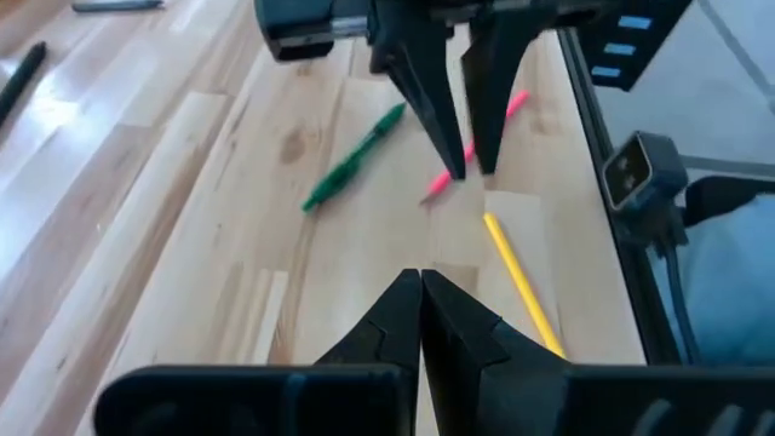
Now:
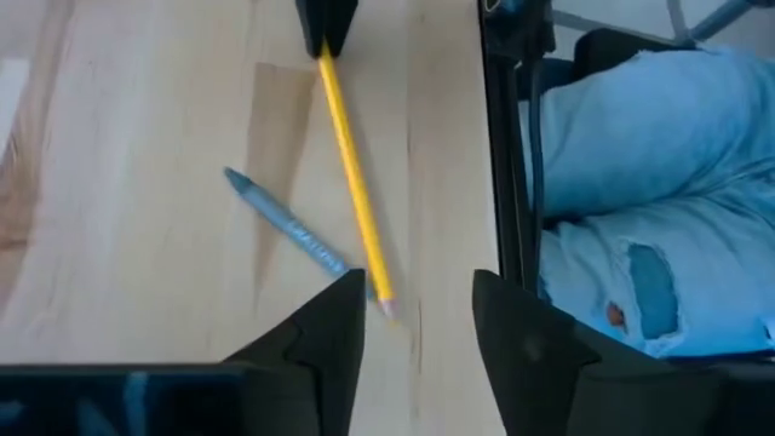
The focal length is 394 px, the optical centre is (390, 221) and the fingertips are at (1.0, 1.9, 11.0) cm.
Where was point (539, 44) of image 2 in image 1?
[670, 235]
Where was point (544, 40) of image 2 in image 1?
[674, 234]
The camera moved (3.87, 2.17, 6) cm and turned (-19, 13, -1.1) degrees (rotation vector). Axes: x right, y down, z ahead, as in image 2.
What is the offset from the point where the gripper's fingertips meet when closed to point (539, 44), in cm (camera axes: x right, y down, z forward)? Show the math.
In image 1: (670, 235)
Lens distortion: small
Corrected for the turn = (670, 235) rotated by (19, -13, 1.1) degrees = (561, 111)
Disparity in y = 111 - 44 = 67 px
Pixels from centre = 111 - 221 = -110 px
Depth = (focal length · move down - pixels from centre · move ahead) / disparity = (394 · 2.17 - (-110) · 6) / 67 = (854.98 - (-660)) / 67 = 1514.98 / 67 = 22.6 cm
Right of the camera ≈ 8.7 cm
Down from the camera ≈ -10.3 cm
From the fingertips = (right, down, depth) - fingertips = (8.7, -10.3, 22.6) - (1.0, 1.9, 11.0) = (7.7, -12.2, 11.6) cm
Is that point where the fingertips would close? no
